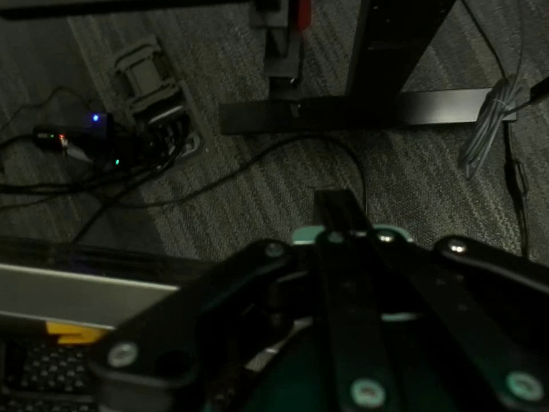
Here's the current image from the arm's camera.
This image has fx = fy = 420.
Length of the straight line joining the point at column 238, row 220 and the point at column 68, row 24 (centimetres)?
about 69.6 cm
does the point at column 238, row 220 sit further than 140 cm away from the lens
no
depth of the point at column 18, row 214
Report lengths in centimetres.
about 111.3 cm
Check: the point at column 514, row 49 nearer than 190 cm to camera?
yes
